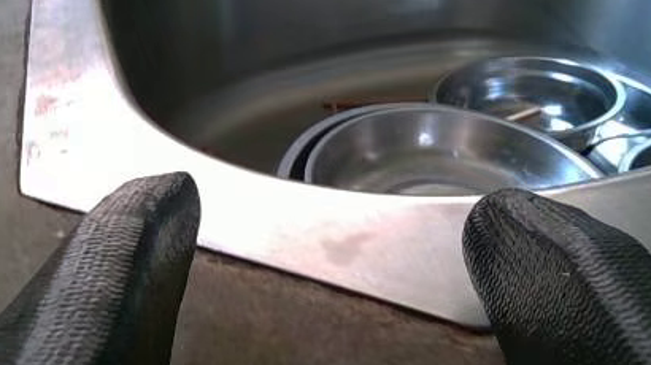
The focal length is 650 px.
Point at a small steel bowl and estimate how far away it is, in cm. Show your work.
Pixel: (418, 149)
Opposite edges: (313, 149), (569, 149)
Apparent size = 569 - 313 = 256 px
True size: about 15.7 cm
Depth = focal length * true size / apparent size = 650 * 15.7 / 256 = 39.9 cm
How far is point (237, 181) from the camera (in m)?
0.139
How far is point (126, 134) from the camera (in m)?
0.162
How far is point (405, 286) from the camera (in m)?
0.109
